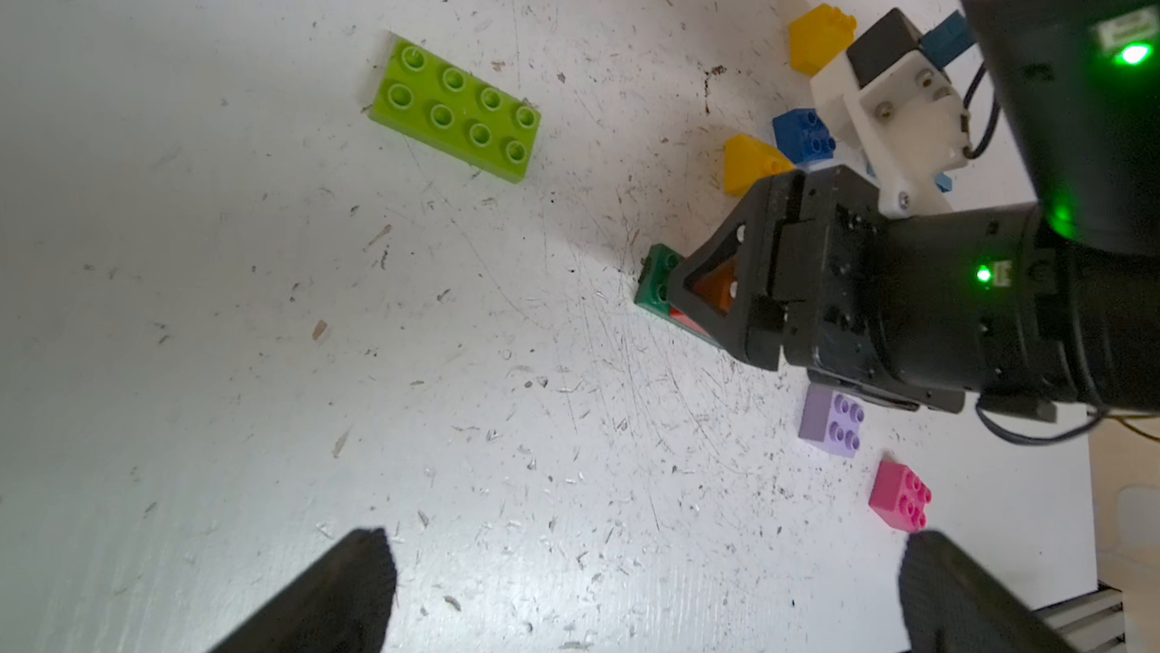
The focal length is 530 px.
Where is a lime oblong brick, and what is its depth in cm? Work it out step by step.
Pixel: (436, 103)
Edge pixels: (441, 150), (475, 77)
Size in pixels = √((475 - 441)² + (150 - 77)²) = 81 px
Physical size ≈ 3.3 cm
Distance = focal length × physical size / size in pixels = 530 × 3.3 / 81 = 21.6 cm
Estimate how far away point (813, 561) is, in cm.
32.1
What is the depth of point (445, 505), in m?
0.207
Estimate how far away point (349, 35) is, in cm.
20.6
